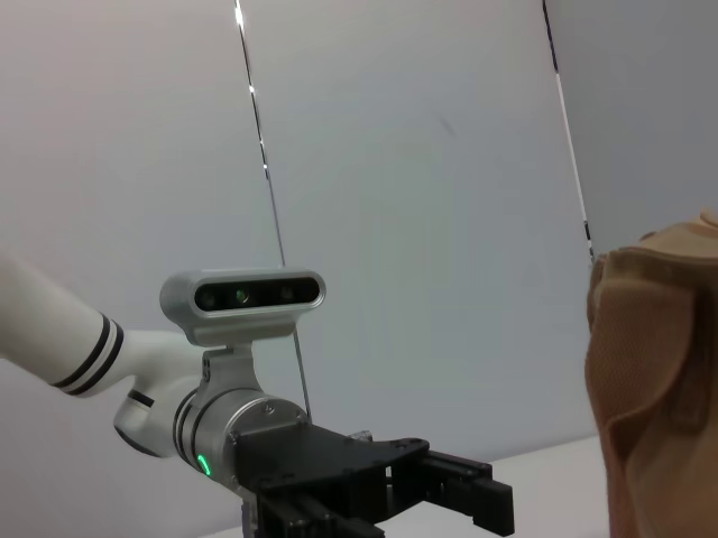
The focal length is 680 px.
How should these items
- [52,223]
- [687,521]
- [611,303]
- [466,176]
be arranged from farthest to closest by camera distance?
[466,176] → [52,223] → [611,303] → [687,521]

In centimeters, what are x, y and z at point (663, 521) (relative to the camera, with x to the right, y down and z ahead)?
(11.8, 10.0, 27.3)

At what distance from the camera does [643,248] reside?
324 millimetres

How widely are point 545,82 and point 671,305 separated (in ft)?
2.207

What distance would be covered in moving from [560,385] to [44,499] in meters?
0.627

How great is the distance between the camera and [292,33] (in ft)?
2.760

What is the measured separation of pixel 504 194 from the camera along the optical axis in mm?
890

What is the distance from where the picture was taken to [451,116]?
0.880 m

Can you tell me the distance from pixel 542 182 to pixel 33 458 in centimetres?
69.4

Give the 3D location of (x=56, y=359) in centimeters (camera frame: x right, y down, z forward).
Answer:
(-19.3, 5.5, 42.7)

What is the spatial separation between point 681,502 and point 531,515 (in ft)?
1.413

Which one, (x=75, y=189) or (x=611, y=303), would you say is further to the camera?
(x=75, y=189)

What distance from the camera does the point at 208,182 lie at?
0.808 meters

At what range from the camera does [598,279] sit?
356 mm

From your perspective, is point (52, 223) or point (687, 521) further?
point (52, 223)

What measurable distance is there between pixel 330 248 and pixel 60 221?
12.11 inches

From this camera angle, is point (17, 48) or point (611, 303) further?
point (17, 48)

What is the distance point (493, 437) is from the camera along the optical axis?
2.843 feet

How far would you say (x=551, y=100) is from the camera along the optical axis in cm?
91.2

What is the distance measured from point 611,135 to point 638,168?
5.8 centimetres

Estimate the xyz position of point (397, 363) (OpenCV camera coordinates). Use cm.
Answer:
(3.9, 11.6, 84.5)

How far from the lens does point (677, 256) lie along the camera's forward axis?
306 millimetres

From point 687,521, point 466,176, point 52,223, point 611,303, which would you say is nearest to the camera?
point 687,521
